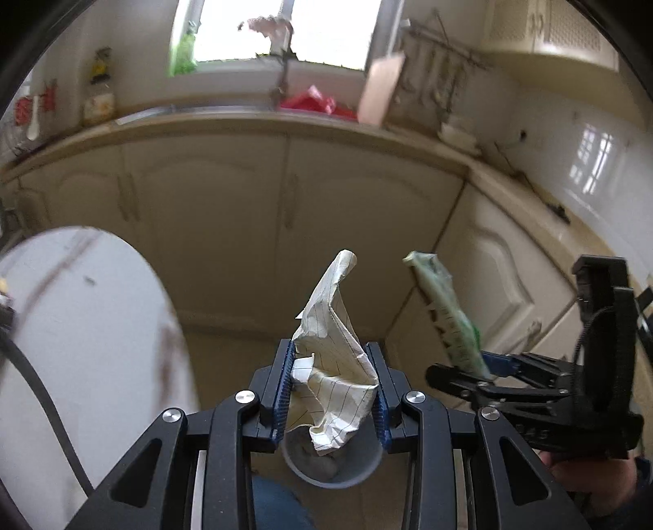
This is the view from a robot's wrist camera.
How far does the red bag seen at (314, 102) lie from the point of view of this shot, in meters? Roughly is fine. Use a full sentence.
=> The red bag seen at (314, 102) is at a depth of 0.63 meters.
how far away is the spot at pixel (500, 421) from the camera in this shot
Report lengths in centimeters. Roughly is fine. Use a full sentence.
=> The camera sees the spot at pixel (500, 421) at a depth of 6 centimeters.
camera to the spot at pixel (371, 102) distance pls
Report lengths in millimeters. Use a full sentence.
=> In this image, the depth of the spot at pixel (371, 102) is roughly 649 millimeters.
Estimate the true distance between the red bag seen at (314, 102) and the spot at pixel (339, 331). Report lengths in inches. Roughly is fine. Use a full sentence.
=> The Euclidean distance from the red bag seen at (314, 102) to the spot at pixel (339, 331) measures 30 inches.
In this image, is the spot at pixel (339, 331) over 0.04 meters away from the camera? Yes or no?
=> Yes
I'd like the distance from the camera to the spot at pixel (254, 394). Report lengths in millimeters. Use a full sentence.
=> The z-distance from the camera to the spot at pixel (254, 394) is 81 millimeters.
